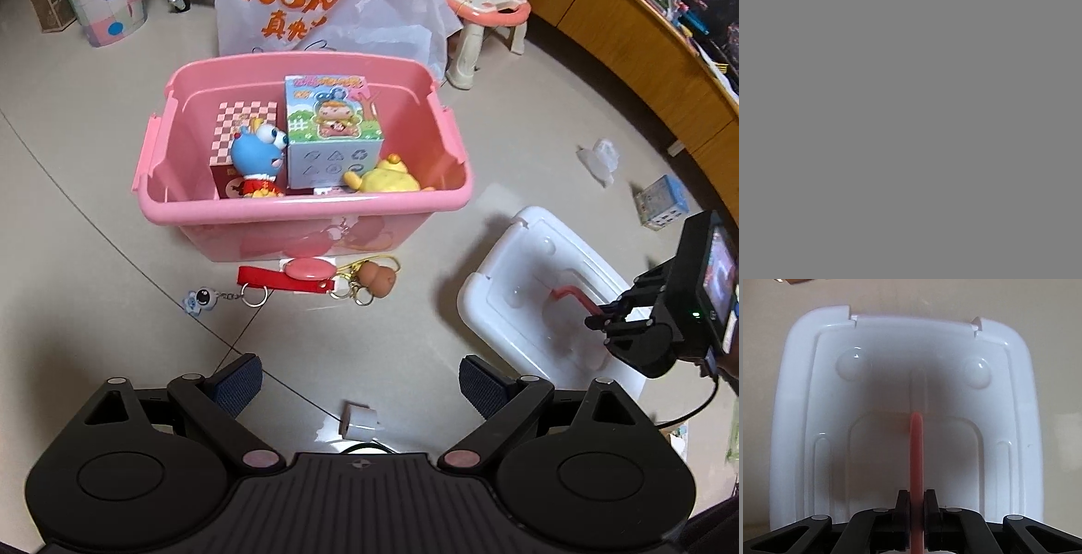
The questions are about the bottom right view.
1. From this vantage point, how far off is the spot at pixel [1039, 321] (m)?
0.306 m
2. Assess if the spot at pixel [994, 459] is at a larger distance from the camera than the spot at pixel [764, 464]. Answer yes or no.
no
3. Checking: how far is the spot at pixel [768, 458] from the white lid @ [904, 379] (m)?
0.157 m
4. need distance the spot at pixel [871, 285] to the spot at pixel [1039, 321]
(Unit: m)
0.202 m
5. For this photo, is the white lid @ [904, 379] or the spot at pixel [768, 458] closer to the camera?
the white lid @ [904, 379]
6. Which of the spot at pixel [871, 285] and the spot at pixel [861, 437] is the camera farther from?
the spot at pixel [871, 285]
